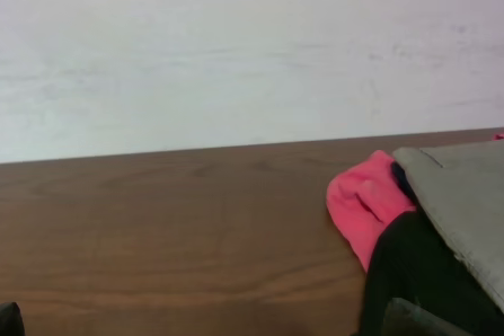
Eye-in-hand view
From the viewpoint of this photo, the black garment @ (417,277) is 32 centimeters away.
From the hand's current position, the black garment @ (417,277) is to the right.
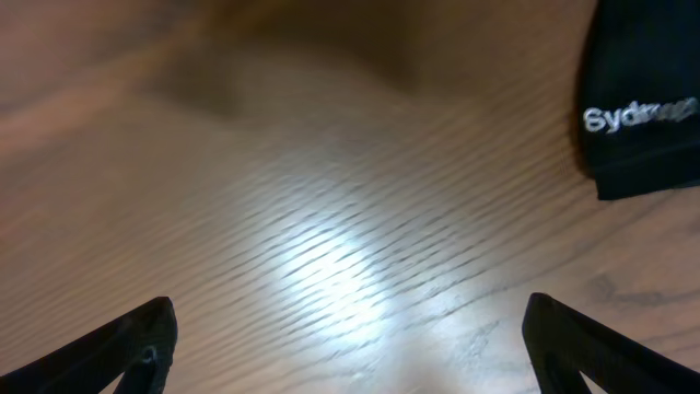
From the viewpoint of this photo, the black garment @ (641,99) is 14 centimeters away.
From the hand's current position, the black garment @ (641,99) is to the right.
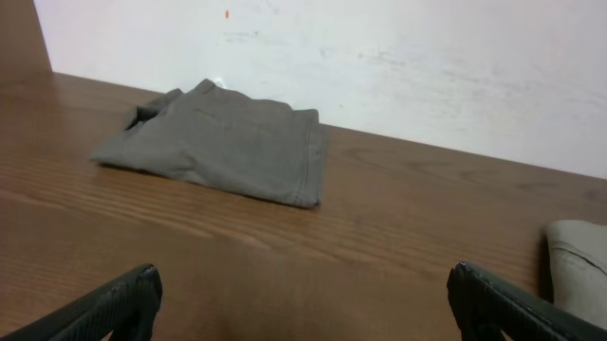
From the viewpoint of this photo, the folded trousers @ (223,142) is 43 centimeters away.
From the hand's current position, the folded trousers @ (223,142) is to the left.
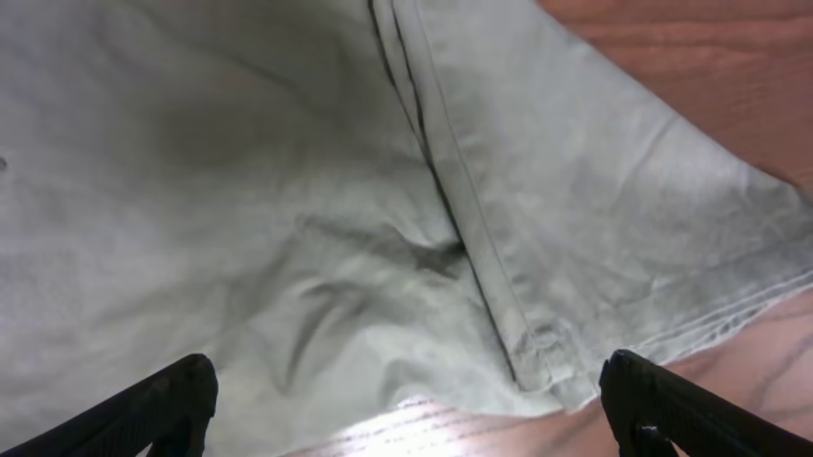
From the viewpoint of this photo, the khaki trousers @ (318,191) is 19 centimeters away.
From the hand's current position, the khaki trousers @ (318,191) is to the left.
